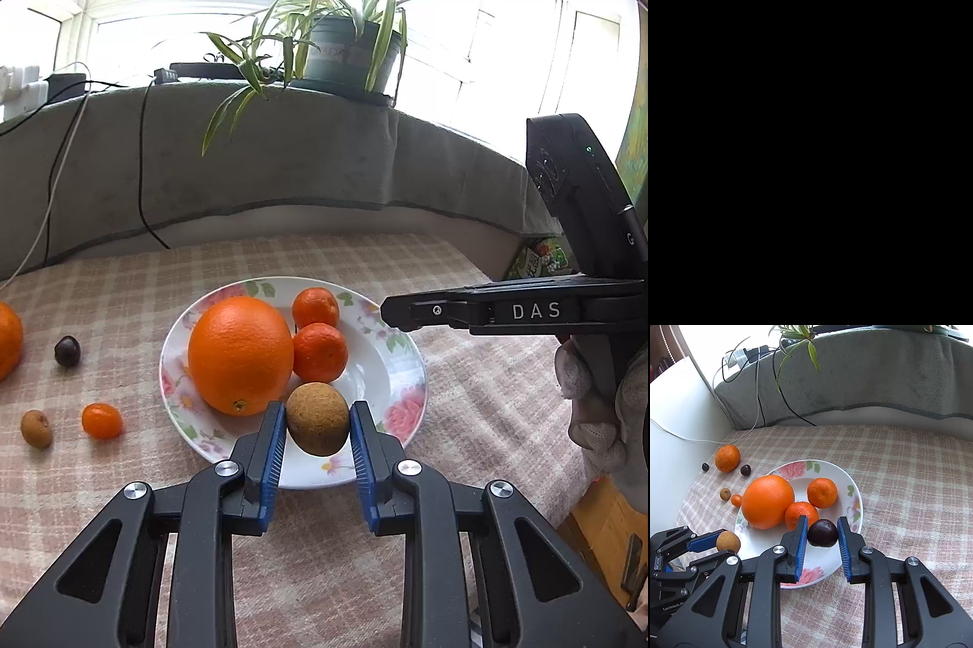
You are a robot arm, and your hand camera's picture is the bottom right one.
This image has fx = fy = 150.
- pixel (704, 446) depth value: 18 in
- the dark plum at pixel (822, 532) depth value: 4 in
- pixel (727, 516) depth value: 11 in
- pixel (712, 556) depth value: 4 in
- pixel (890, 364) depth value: 6 in
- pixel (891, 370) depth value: 7 in
